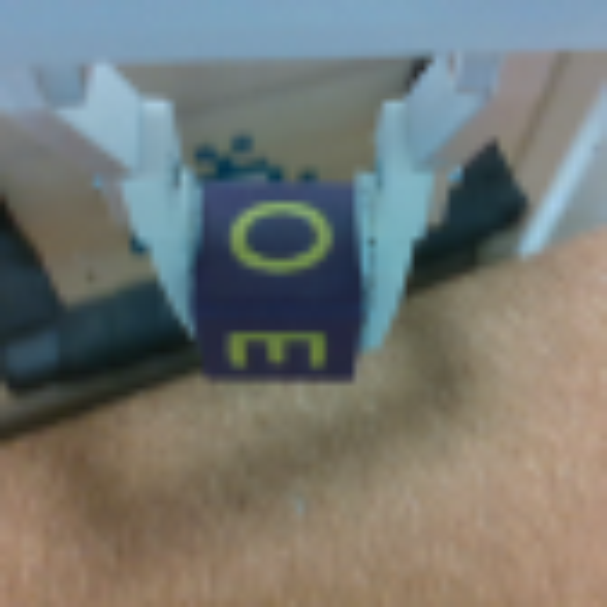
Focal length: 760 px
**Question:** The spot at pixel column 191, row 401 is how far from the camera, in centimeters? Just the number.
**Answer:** 41.5

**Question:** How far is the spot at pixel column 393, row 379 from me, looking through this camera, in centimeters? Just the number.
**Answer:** 42.8

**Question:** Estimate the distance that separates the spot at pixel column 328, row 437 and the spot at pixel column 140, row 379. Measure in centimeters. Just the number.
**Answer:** 10.7

